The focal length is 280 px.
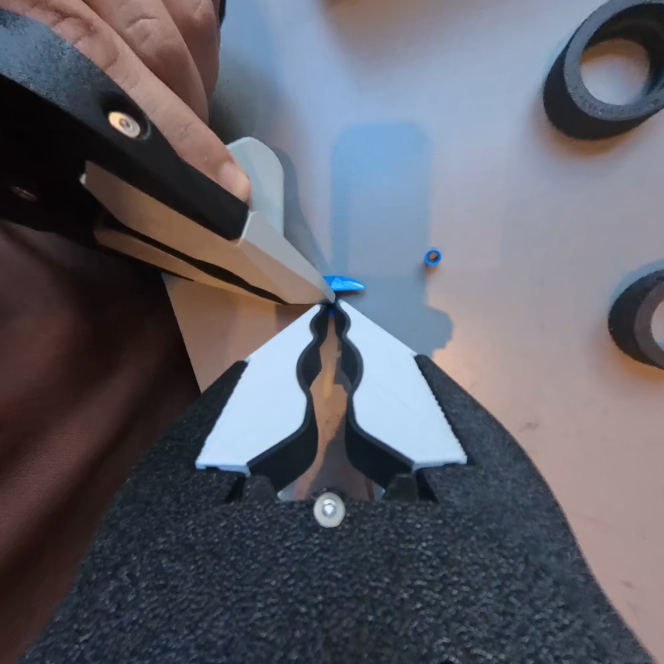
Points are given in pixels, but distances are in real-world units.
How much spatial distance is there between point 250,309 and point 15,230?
118mm

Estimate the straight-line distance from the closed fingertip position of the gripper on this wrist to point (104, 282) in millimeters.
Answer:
130

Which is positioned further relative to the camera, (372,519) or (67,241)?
(67,241)

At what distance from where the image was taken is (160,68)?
0.083m

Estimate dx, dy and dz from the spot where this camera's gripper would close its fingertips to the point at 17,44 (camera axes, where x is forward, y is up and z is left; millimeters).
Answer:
(-99, 42, 61)

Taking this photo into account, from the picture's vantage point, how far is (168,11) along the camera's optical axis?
84 millimetres

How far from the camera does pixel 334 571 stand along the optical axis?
44 millimetres

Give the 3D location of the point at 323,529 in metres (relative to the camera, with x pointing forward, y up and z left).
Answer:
(0.050, -0.035, 0.002)

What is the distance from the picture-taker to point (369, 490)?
0.166 m

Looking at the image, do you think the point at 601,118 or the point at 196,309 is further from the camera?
the point at 196,309

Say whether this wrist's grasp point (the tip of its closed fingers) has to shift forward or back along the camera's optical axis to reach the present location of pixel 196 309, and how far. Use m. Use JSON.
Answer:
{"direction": "forward", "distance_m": 0.024}

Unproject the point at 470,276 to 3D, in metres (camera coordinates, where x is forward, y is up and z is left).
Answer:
(0.135, 0.027, -0.067)

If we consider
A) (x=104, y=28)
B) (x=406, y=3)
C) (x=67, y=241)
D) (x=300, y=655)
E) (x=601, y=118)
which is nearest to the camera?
(x=300, y=655)

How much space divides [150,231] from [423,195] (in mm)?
118

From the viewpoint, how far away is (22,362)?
131 mm

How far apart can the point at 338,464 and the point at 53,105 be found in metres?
0.179

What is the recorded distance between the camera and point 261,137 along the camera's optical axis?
150 mm

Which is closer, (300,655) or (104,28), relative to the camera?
(300,655)

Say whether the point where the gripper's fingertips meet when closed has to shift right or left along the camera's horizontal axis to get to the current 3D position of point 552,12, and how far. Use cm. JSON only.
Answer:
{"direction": "right", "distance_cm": 9.0}

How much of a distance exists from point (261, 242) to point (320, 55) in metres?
0.111

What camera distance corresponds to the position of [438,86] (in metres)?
0.126

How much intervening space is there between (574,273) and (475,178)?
2.43 inches

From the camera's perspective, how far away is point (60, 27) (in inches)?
2.56

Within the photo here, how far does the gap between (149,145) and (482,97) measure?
13.7cm

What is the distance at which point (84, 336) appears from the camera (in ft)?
0.484

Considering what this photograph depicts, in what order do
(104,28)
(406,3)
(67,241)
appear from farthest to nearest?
(67,241)
(406,3)
(104,28)

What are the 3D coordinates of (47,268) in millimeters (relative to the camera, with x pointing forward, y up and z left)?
(143, 33, 146)
